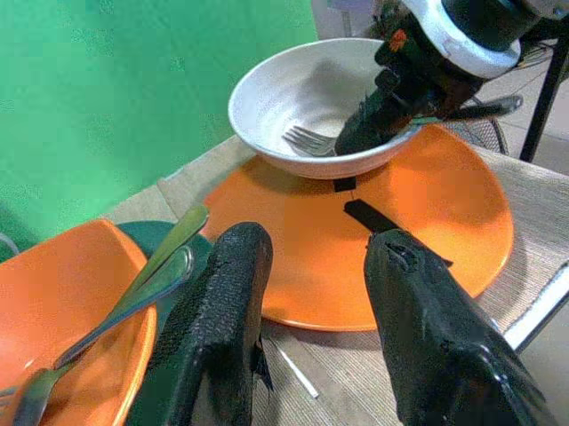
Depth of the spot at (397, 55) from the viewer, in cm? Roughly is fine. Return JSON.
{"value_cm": 19}
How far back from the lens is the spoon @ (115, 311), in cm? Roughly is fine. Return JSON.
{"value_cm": 18}
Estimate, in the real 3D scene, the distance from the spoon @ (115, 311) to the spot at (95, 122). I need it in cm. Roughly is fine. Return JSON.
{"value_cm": 22}
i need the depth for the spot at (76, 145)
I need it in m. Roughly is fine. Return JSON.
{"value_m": 0.33}
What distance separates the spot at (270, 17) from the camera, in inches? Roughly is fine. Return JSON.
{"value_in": 15}
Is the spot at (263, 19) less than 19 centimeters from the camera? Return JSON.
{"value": false}
